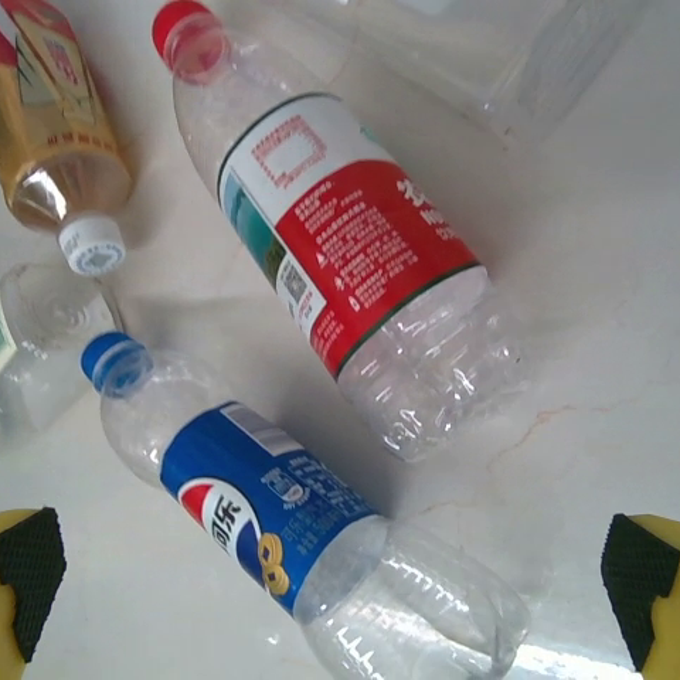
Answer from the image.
From which side should air be blown at the brown bottle at (10, 53) to move it toward the photo's middle, right or left? left
Tap the brown bottle at (10, 53) on its right side, camera view. Does the brown bottle at (10, 53) end up farther or closer, relative to the red cap at (162, 27)? farther
To drop the red cap at (162, 27) out of the shot soonest, which way should the camera pan, left or right? right
